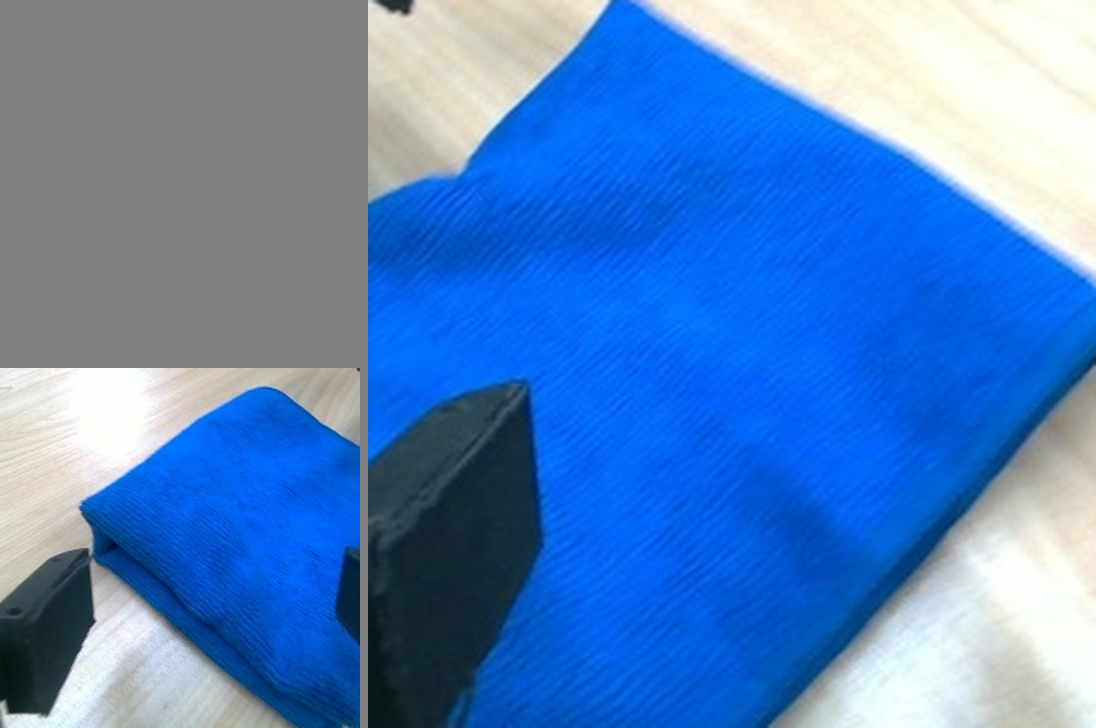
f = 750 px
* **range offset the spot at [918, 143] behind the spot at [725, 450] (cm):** 6.1
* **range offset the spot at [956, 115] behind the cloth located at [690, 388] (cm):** 5.7
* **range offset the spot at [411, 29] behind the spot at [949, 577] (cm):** 12.6
